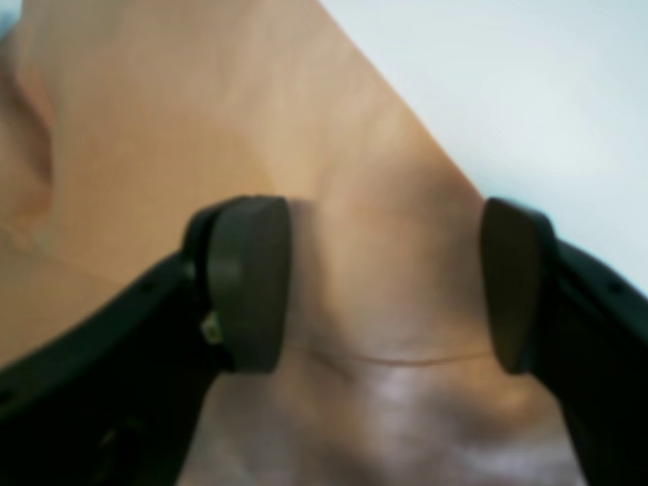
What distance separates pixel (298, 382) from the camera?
122 mm

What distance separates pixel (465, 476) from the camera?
105 mm

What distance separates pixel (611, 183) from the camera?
107 mm

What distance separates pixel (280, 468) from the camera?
120 mm

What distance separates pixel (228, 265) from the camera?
81 mm

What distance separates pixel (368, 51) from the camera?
134 mm

